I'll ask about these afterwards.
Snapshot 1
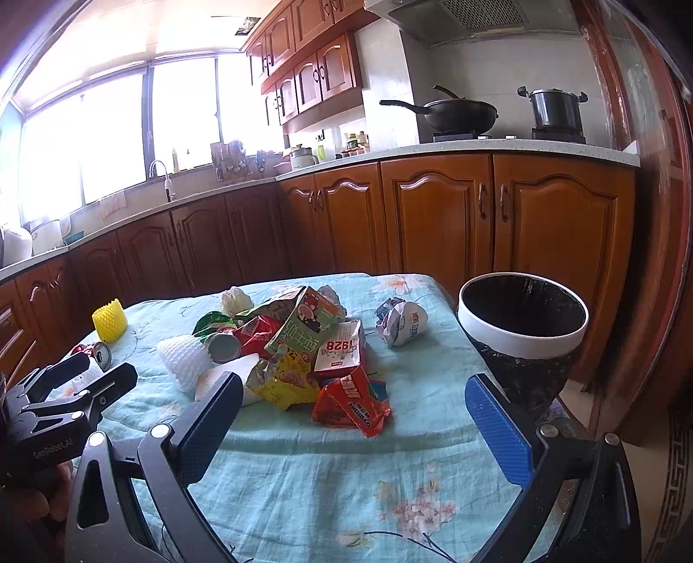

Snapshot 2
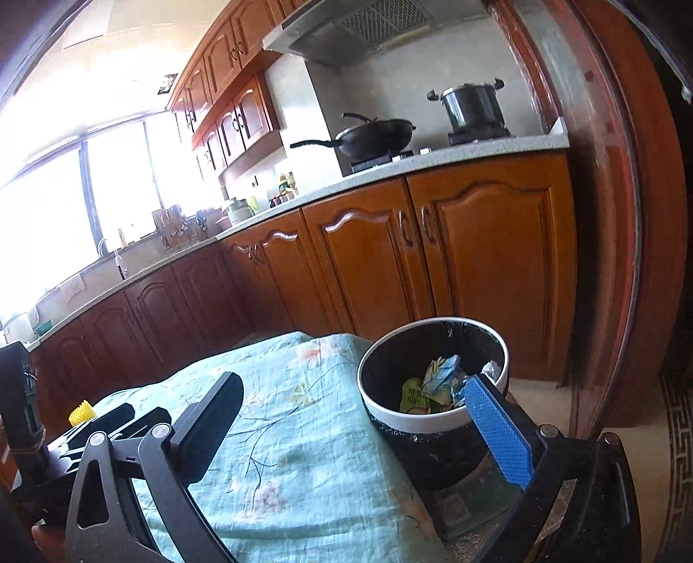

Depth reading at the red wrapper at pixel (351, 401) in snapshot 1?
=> Approximately 19.6 centimeters.
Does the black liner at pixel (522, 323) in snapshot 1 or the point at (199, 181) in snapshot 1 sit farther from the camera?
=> Farther: the point at (199, 181) in snapshot 1
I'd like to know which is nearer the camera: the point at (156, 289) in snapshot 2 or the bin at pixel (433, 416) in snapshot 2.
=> The bin at pixel (433, 416) in snapshot 2 is in front.
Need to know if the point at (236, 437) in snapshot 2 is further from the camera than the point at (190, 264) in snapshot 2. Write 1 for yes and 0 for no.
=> 0
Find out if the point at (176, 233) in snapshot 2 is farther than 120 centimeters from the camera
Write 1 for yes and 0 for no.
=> 1
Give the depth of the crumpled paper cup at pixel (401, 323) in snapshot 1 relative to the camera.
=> 30.3 centimeters.
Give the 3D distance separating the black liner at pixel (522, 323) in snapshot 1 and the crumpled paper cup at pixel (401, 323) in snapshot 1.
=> That's roughly 26.6 centimeters.
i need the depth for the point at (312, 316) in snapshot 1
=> It's roughly 29.2 centimeters from the lens.
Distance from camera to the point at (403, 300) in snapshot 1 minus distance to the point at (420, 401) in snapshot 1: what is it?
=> It's 10.7 centimeters deeper.
